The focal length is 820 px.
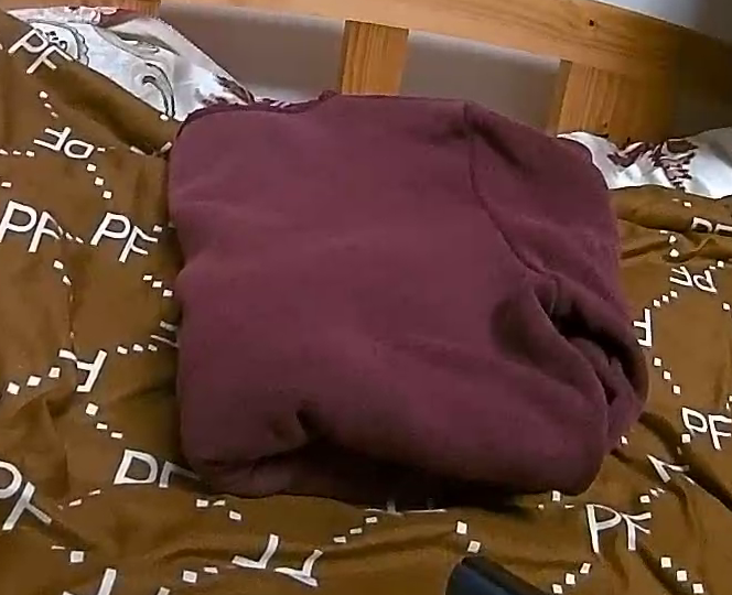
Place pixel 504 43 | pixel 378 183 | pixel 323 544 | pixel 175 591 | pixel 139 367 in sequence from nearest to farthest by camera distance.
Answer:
pixel 175 591 → pixel 323 544 → pixel 139 367 → pixel 378 183 → pixel 504 43

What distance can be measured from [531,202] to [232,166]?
0.158 m

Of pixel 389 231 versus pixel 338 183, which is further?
pixel 338 183

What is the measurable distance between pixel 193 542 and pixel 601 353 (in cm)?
18.5

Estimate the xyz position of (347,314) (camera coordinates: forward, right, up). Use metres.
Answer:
(0.305, -0.007, -0.006)

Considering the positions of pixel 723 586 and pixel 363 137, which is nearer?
pixel 723 586

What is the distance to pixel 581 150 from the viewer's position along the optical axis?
1.411ft

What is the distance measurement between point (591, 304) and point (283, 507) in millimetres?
152

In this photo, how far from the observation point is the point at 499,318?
1.096 feet

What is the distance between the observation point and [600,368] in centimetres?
33.1

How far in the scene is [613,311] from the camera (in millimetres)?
343

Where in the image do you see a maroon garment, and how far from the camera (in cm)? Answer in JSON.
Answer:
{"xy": [387, 294], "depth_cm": 32.3}

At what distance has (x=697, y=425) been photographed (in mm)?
412

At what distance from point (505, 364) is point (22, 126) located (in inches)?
11.64

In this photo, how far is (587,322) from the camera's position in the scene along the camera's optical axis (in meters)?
0.334

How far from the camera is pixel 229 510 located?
0.906 ft

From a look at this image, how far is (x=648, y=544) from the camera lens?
1.040 feet

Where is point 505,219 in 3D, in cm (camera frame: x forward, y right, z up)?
(39.6, 6.9, 3.8)
